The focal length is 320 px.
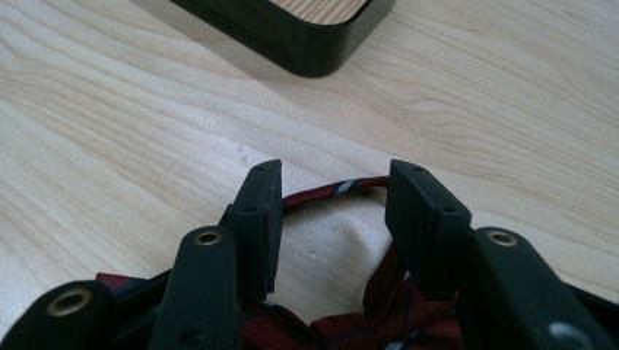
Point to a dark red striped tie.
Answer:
[329,191]

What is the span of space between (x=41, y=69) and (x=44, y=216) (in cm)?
6.8

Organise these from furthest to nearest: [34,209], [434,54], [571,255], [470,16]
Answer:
[470,16] > [434,54] > [571,255] > [34,209]

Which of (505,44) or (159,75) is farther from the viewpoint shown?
(505,44)

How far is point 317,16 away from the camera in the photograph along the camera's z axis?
16.1 cm

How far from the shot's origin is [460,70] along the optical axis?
0.170m

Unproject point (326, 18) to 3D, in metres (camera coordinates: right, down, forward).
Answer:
(0.009, -0.081, 0.161)

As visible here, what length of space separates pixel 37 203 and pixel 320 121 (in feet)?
0.363

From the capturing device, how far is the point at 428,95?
6.25 inches

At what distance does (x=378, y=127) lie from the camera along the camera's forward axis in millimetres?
145

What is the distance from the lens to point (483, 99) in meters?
0.163

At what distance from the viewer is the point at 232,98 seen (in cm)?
14.1

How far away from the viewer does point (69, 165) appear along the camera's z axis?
0.117 metres

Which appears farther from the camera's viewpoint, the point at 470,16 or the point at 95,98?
the point at 470,16

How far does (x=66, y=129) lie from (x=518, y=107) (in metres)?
0.210

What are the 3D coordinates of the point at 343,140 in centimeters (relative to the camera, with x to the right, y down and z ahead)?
(1.6, -1.5, 14.0)

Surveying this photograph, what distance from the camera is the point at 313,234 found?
0.119m

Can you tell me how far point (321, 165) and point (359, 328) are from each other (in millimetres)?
65
